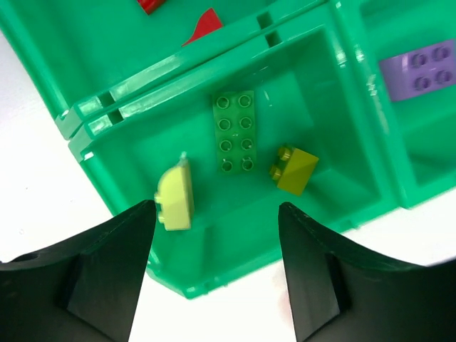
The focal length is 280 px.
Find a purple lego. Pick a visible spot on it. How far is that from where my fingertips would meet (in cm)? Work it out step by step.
Where the fingertips would meet: at (214, 207), depth ≈ 14.9 cm
Purple lego: at (420, 71), depth ≈ 19.2 cm
Ahead = object depth − fingertip depth = 19.2 − 14.9 = 4.3 cm
Right of the fingertips ≈ 14.2 cm
Down from the fingertips ≈ -8.9 cm
Total distance = √(ahead² + right² + down²) = √(4.3² + 14.2² + (-8.9)²) = 17.3 cm
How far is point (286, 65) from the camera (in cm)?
20.2
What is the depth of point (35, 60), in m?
0.169
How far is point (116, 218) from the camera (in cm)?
11.4
